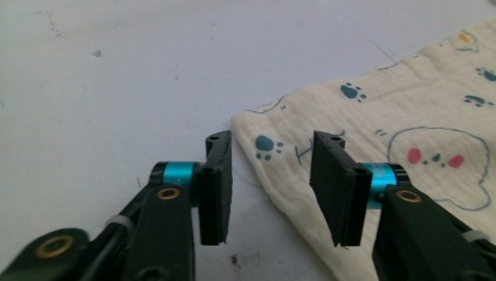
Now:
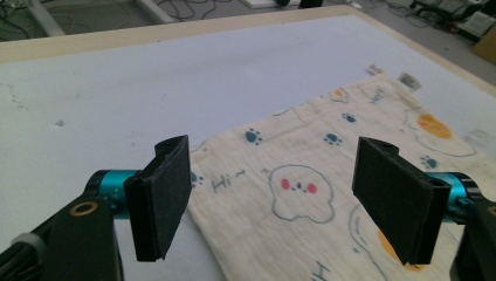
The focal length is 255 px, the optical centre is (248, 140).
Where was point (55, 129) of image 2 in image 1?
[92, 60]
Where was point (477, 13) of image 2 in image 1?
out of view
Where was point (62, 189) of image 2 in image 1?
[97, 125]
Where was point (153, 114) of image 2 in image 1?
[202, 45]
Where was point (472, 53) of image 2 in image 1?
out of view
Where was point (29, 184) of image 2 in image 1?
[63, 118]
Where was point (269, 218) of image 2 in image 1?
hidden
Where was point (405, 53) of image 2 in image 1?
out of view
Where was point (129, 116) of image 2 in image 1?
[173, 47]
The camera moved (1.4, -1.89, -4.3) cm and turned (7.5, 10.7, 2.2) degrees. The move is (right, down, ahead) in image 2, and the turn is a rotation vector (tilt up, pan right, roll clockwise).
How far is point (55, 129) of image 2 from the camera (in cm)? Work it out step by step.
Same point in image 1: (92, 60)
Lens distortion: small
With the camera's turn undone = (92, 60) rotated by (-7.5, -10.7, -2.2) degrees = (21, 94)
Shift in y = 94 - 129 = -35 px
Pixels from centre = 94 - 140 = -46 px
Depth = (focal length * move down - pixels from centre * move ahead) / shift = (255 * (-1.89) - (-46) * (-4.3)) / (-35) = (-481.95 - 197.8) / (-35) = -679.75 / (-35) = 19.4 cm
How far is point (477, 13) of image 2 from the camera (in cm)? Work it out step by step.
Same point in image 1: out of view, so can't triangulate
Estimated depth ≈ 256.3 cm
